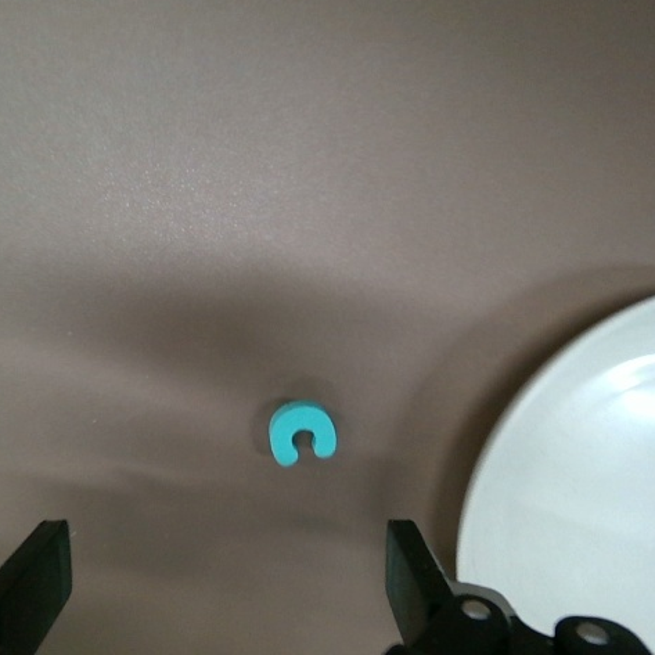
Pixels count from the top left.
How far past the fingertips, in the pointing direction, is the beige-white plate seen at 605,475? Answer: 2 inches.
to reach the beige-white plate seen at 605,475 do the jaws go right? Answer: Yep.
